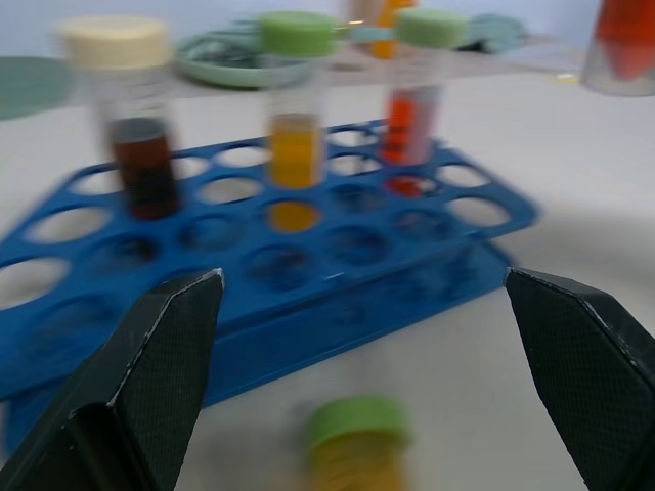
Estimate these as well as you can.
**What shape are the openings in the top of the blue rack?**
Round

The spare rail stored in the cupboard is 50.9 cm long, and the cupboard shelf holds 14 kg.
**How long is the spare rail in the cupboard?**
50.9 cm

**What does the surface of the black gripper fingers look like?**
They have a fine, mesh-like texture.

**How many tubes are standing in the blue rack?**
Three

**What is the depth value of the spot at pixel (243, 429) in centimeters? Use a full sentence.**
From the lens, the spot at pixel (243, 429) is about 14.8 centimetres away.

